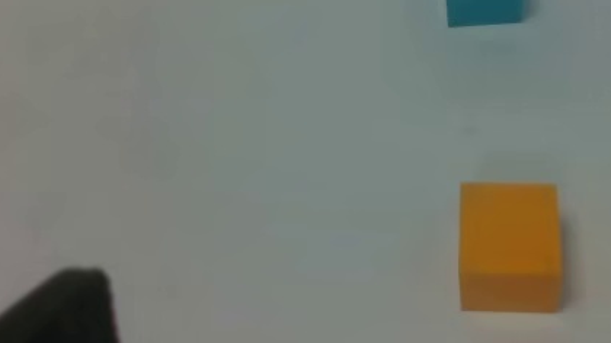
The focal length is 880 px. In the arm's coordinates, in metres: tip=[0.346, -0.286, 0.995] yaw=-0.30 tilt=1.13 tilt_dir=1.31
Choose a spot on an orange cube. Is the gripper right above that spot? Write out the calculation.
Orange cube: at (509, 246)
Where the gripper would land: below the image
Error right in the image: about 0.032 m
Error up in the image: about 0.123 m
Image right, in the arm's axes = (cos(yaw), sin(yaw)) = (cos(-0.30), sin(-0.30)) = (0.955, -0.296)
Image up, in the arm's axes = (-sin(yaw), cos(yaw)) = (0.296, 0.955)
Move = error right * image right + error up * image up = 0.032 * (0.955, -0.296) + 0.123 * (0.296, 0.955) = (0.067, 0.108) m
Target = tip + move = (0.346, -0.286) + (0.067, 0.108) = (0.413, -0.178) m
Distance to move = sqrt(0.067^2 + 0.108^2) = 0.127 m
Lined up (within 0.02 m)? 0.127 >= 0.02, so no
